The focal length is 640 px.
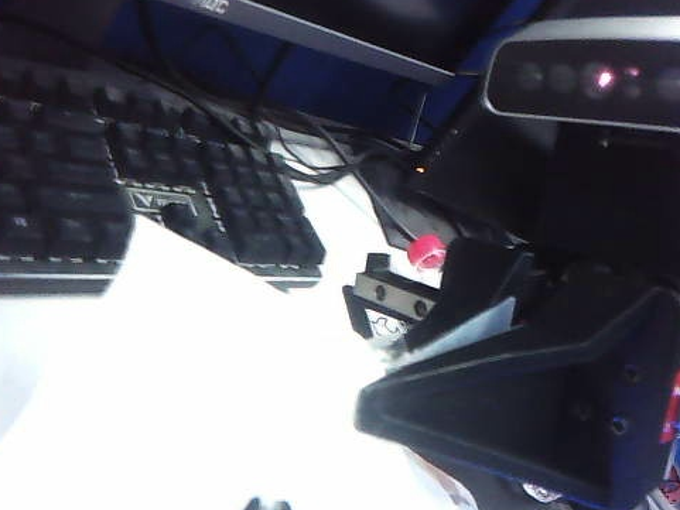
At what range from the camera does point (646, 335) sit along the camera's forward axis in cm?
16.8

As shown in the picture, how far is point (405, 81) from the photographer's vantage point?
640 mm

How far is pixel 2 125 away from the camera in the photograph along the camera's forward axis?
1.075 ft

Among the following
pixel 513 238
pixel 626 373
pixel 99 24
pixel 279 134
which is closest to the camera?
pixel 626 373

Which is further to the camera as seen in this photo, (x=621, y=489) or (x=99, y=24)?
(x=99, y=24)

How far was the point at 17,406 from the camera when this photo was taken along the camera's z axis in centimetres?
28.0

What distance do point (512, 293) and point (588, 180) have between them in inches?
1.73

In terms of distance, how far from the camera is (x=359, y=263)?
21.69 inches

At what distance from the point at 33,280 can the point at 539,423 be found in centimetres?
24.3

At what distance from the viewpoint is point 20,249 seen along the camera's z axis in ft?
0.985

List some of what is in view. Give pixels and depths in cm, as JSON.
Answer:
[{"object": "keyboard", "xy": [37, 188], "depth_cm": 31.8}]

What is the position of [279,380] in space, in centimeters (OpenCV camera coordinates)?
(-1.4, 2.9, 14.8)

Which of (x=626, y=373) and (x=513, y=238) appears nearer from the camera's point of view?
(x=626, y=373)

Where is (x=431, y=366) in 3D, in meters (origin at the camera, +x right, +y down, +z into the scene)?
(0.022, 0.027, 0.156)

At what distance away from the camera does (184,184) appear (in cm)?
39.9

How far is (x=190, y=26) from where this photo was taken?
0.529 metres

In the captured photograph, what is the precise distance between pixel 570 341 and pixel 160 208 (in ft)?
0.879

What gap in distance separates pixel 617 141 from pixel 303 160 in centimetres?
43.7
